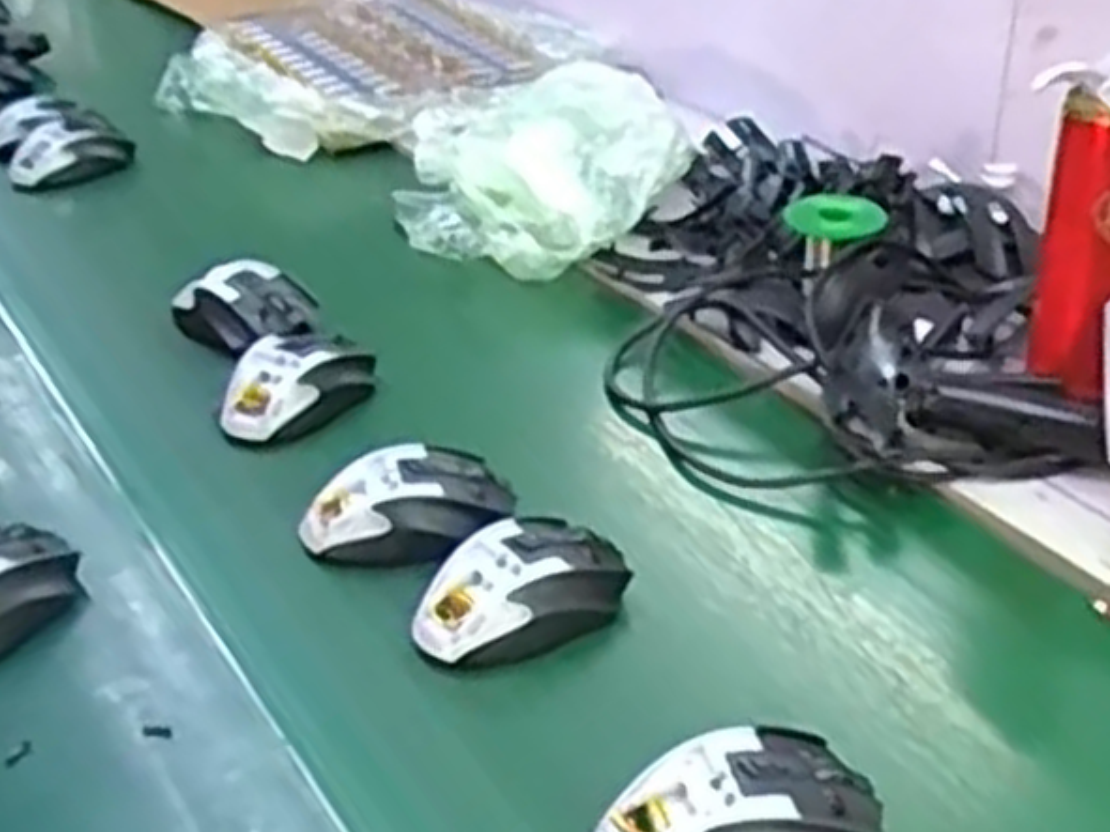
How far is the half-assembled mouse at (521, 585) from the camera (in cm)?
72.0
